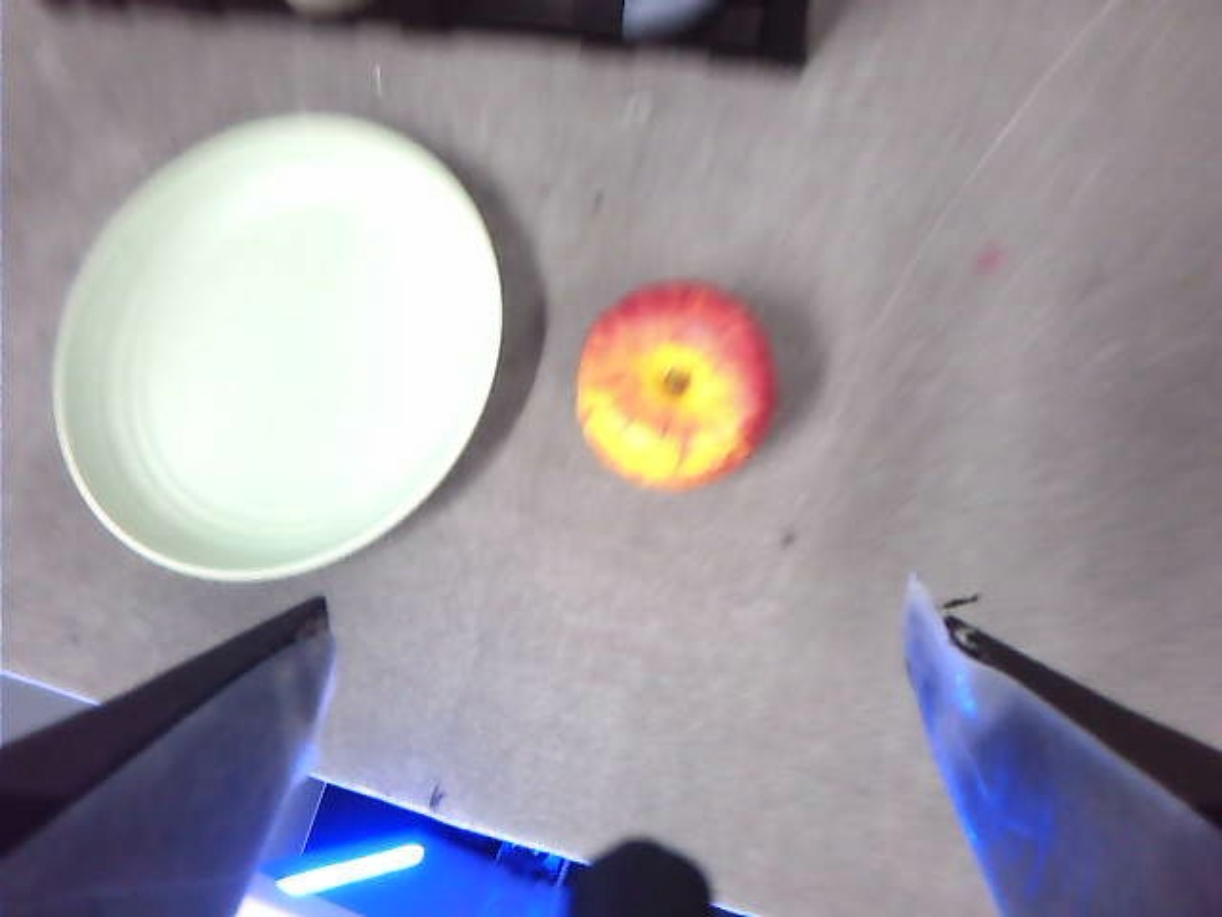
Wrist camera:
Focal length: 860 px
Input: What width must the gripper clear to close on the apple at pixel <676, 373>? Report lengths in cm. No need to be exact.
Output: 7 cm
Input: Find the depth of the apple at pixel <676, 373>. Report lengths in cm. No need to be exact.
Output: 28 cm
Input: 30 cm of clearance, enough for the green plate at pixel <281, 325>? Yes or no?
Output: yes
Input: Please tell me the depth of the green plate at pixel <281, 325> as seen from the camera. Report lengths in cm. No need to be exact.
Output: 38 cm
